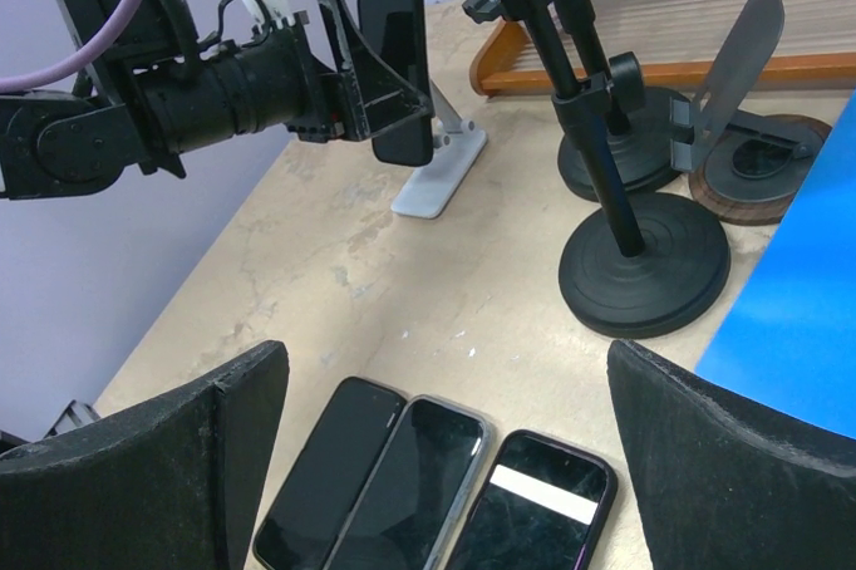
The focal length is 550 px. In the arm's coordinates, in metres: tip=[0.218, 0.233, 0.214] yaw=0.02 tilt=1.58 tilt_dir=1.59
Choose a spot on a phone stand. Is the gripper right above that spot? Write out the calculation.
Phone stand: at (433, 182)
Spot straight below the gripper: (642, 531)
Error right in the image ≈ -0.126 m
Error up in the image ≈ 0.341 m
Image right, in the arm's axes = (cos(yaw), sin(yaw)) = (cos(0.02), sin(0.02)) = (1.000, 0.020)
Image up, in the arm's axes = (-sin(yaw), cos(yaw)) = (-0.020, 1.000)
Move = error right × image right + error up × image up = -0.126 × (1.000, 0.020) + 0.341 × (-0.020, 1.000) = (-0.133, 0.338) m
New position = tip + move = (0.218, 0.233) + (-0.133, 0.338) = (0.085, 0.571) m
Length of the move = √((-0.133)² + 0.338²) = 0.363 m
Lined up (within 0.02 m)? 0.363 ≥ 0.02, so no
